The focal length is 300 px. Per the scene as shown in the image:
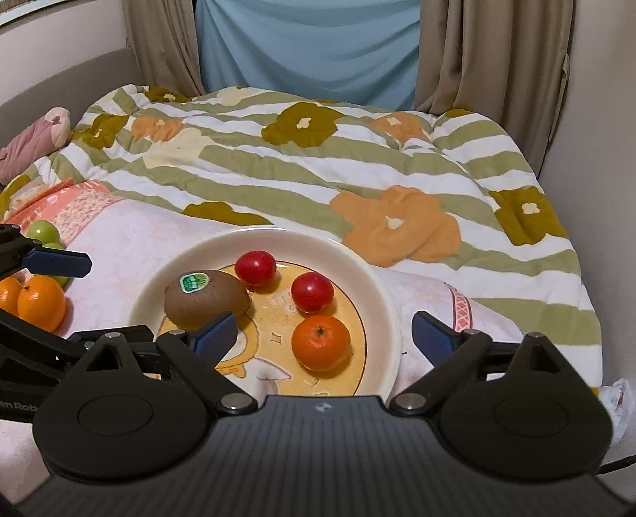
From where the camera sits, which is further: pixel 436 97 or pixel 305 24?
pixel 305 24

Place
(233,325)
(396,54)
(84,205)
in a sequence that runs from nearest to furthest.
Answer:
(233,325) < (84,205) < (396,54)

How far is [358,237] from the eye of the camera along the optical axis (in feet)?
1.853

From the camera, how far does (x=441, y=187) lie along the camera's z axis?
645mm

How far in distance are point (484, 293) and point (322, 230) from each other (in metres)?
0.324

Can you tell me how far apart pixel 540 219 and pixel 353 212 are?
0.451 m

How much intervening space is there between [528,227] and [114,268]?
30.09 inches

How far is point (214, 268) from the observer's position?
0.252 meters

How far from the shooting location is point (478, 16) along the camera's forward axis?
678 millimetres

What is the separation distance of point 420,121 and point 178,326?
3.460 ft

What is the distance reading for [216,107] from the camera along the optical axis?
1088 millimetres

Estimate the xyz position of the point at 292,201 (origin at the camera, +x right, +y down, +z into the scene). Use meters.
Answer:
(-0.063, -0.094, 0.624)

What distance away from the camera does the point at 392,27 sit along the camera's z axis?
3.340 ft

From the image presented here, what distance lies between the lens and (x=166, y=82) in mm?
1290

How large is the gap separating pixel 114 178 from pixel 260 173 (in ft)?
1.713

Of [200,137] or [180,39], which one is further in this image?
[180,39]

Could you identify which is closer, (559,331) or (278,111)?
(559,331)

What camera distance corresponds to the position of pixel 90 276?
25.0cm

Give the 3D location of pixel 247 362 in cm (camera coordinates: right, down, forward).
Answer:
(-5.3, 8.3, 19.6)

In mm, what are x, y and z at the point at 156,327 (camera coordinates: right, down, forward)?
(-133, 66, 205)

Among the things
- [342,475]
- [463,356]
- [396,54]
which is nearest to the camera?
[342,475]

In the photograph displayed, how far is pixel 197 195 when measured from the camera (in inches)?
27.26
